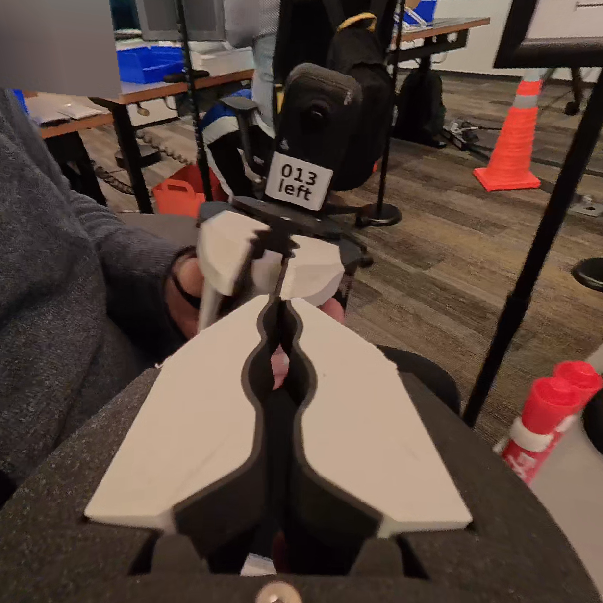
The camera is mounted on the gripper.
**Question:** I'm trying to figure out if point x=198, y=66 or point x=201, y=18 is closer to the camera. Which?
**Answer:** Point x=201, y=18 is nearer.

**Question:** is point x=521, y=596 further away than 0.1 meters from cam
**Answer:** no

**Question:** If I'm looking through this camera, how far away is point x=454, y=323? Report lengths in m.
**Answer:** Estimated at 1.52 meters.

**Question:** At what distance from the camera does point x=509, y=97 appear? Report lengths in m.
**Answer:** Roughly 4.20 meters.

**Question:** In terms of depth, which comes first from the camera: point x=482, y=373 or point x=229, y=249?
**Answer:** Closer: point x=229, y=249

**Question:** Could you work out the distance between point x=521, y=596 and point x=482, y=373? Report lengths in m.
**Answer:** It's about 0.81 meters.

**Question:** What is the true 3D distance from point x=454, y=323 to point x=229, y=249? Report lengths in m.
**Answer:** 1.49 meters

